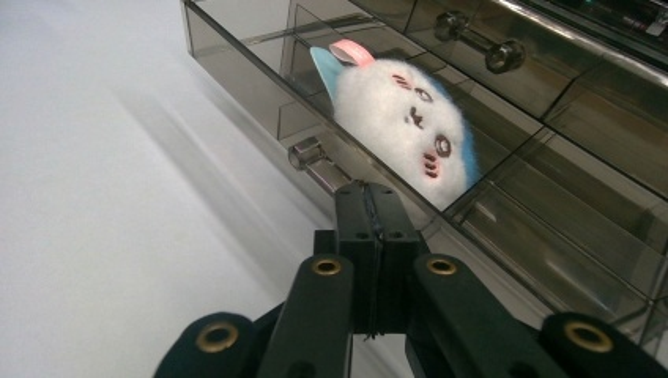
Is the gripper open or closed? Closed
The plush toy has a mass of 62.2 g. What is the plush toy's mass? The plush toy's mass is 62.2 g.
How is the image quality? Fairly clear but slightly grainy
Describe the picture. A black gripper is at the handle of a transparent drawer that holds a fluffy white and blue plush toy with an embroidered face, beside a plain white surface.
Guess how far point (167, 76) is from the lens. (Unit: centimetres) About 21.8 cm.
For my depth test, please say which of point (311, 296) and point (610, 38) is the farther object. Point (610, 38) sits farther back.
